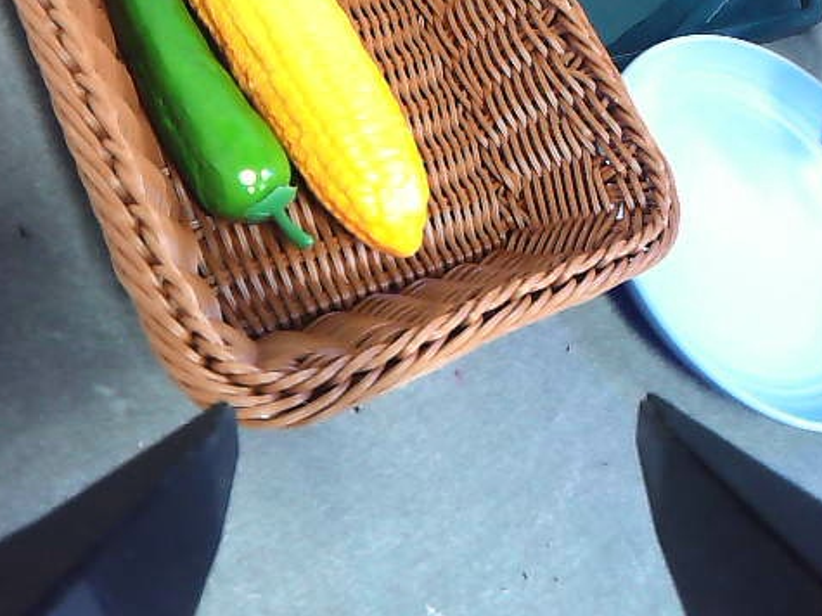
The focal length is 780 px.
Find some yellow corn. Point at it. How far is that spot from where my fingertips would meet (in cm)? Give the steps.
Where the fingertips would meet: at (446, 420), depth ≈ 12.3 cm
Yellow corn: at (286, 38), depth ≈ 27.3 cm
Forward = object depth - fingertip depth = 27.3 - 12.3 = 15.0 cm
Right of the fingertips ≈ -5.4 cm
Down from the fingertips ≈ -9.7 cm
Total distance = √(forward² + right² + down²) = √(15.0² + (-5.4)² + (-9.7)²) = 18.7 cm
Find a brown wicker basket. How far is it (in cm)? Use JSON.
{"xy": [552, 187], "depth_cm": 32.7}
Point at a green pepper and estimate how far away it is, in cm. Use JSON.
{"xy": [229, 156], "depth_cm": 26.4}
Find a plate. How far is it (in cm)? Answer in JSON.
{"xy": [795, 291], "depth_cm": 40.0}
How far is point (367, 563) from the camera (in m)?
0.271
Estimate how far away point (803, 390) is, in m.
0.373
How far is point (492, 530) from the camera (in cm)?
29.3
